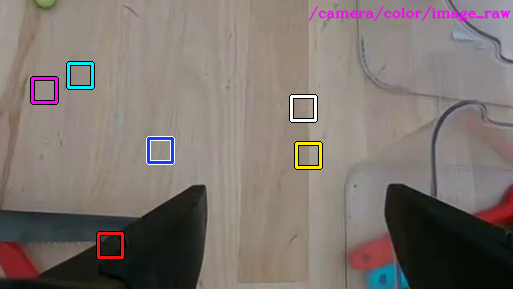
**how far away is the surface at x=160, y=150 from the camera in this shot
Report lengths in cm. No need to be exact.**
About 25 centimetres

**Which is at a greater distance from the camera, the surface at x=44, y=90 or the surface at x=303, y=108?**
The surface at x=303, y=108

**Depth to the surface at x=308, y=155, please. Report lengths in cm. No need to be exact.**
About 27 centimetres

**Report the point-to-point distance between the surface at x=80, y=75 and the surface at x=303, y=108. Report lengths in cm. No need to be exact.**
About 15 centimetres

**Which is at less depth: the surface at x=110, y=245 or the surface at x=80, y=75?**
The surface at x=110, y=245

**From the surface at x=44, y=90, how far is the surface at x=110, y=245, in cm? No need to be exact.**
About 21 centimetres

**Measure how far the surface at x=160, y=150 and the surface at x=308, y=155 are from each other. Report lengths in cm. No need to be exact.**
About 10 centimetres

